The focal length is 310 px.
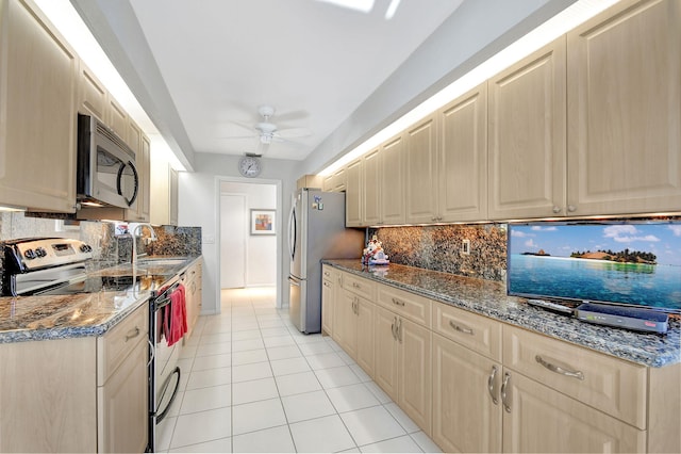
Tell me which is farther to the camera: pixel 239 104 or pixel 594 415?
pixel 239 104

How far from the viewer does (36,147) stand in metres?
1.22

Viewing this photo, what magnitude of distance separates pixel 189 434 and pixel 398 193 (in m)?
2.28

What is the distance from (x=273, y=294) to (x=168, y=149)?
3.54 m

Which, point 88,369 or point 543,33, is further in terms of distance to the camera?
point 543,33

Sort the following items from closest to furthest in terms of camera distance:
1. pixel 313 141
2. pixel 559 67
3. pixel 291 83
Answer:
1. pixel 559 67
2. pixel 291 83
3. pixel 313 141

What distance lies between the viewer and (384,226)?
3.28 metres

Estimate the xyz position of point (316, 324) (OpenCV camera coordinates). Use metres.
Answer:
(-0.30, 1.20, 3.78)

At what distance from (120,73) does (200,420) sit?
2172 mm

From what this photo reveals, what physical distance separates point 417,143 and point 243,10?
58.0 inches

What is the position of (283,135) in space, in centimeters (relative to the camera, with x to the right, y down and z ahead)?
(-72, -114, 385)

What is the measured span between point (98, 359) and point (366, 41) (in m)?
2.14

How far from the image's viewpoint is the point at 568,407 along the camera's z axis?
1.05m

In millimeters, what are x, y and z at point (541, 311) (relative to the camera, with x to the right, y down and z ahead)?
(849, 358, 1297)

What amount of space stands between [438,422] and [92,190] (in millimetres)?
2206

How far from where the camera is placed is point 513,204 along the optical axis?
1.62m

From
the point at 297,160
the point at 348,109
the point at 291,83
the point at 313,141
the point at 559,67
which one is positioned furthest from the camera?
the point at 297,160

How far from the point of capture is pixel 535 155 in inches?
58.9

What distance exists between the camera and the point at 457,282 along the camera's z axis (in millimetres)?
2080

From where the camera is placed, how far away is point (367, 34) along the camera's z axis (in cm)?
191

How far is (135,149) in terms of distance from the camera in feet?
8.12

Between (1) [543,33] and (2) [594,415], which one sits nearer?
(2) [594,415]

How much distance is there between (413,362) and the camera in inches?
75.5
